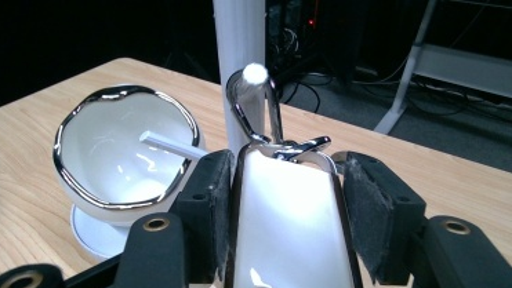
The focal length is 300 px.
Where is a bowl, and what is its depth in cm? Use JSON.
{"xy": [122, 175], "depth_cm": 31.2}
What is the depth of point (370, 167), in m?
0.089
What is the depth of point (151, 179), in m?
0.325
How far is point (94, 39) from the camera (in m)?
1.075
